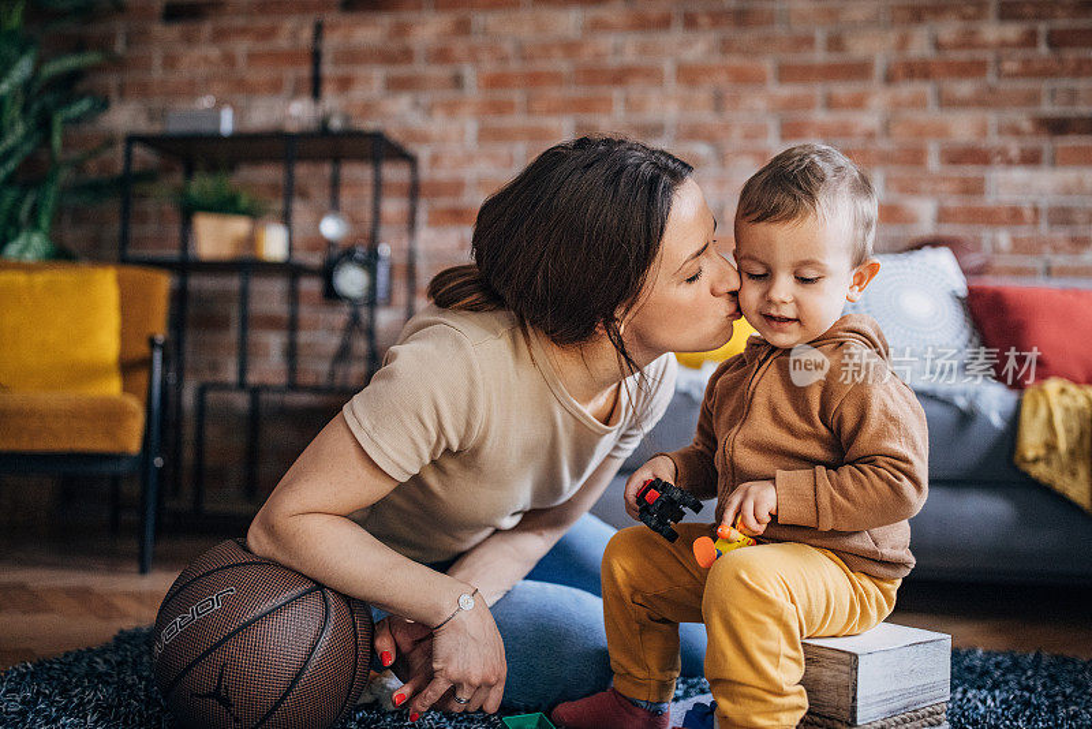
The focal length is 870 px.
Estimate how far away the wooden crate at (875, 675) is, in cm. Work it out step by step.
Edges: (802, 676), (951, 675)
True size ≈ 16.5 cm
Size in the image = √((951 − 802)² + (676 − 675)²) = 149 px
Distance = focal length × true size / size in the image = 870 × 16.5 / 149 = 96.3 cm
